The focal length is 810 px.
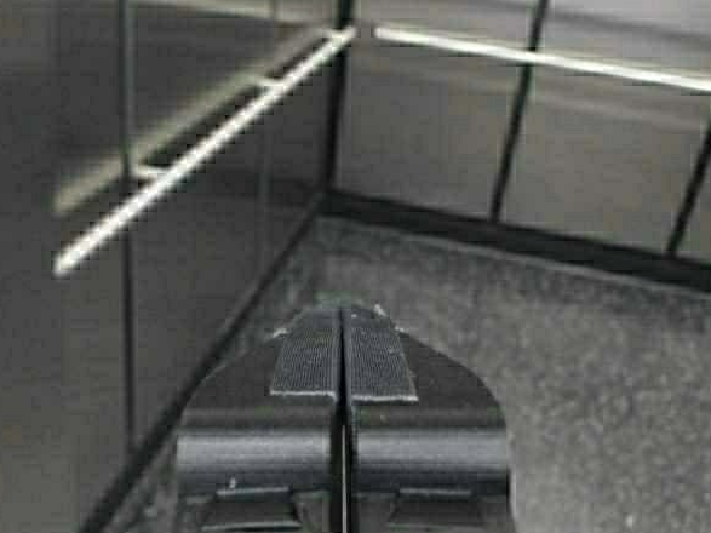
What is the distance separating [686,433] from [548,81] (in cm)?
91.1

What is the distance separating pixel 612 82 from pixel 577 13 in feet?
0.621

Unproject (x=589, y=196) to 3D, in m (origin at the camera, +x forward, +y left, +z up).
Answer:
(2.128, -0.615, 0.183)

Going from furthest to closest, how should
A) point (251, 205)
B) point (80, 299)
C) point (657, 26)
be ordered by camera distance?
1. point (657, 26)
2. point (251, 205)
3. point (80, 299)

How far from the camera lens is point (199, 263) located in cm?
136.4

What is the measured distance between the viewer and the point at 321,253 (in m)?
2.134

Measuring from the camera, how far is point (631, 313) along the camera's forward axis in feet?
6.729

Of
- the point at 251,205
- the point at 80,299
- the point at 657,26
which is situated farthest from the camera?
the point at 657,26

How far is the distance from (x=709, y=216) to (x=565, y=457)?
0.905 m

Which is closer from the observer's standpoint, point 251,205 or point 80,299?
point 80,299

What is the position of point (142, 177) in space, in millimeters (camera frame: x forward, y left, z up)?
(1040, 274, 115)

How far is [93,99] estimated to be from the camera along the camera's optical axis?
2.915 ft

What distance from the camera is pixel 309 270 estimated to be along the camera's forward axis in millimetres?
2039

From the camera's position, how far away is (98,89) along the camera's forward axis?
894mm

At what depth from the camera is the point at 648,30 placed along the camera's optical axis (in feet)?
6.302

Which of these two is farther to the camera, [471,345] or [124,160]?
[471,345]

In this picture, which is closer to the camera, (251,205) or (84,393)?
(84,393)

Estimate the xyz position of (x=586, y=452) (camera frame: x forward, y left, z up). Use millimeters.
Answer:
(1538, -445, -358)

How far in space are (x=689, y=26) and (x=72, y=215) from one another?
1569mm

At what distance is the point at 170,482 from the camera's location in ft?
4.353

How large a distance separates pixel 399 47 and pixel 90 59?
4.300ft

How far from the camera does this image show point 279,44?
1.547 metres

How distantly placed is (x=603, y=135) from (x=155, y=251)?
51.74 inches
